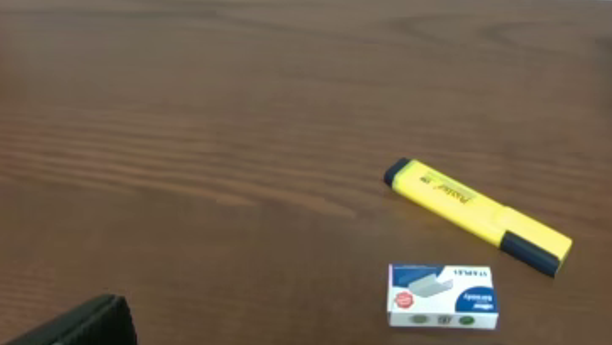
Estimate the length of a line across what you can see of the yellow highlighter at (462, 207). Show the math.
True size ≈ 11.4 cm
Endpoints: (389, 170), (564, 259)
Apparent size = √((564 − 389)² + (259 − 170)²) = 196 px
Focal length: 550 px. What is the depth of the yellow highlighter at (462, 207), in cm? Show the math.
Depth = focal length × true size / apparent size = 550 × 11.4 / 196 = 32.0 cm
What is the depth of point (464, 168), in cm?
36.9
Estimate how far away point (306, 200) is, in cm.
33.9
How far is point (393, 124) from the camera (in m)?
0.404
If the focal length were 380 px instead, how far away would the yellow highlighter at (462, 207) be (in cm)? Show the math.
Depth = focal length × true size / apparent size = 380 × 11.4 / 196 = 22.1 cm
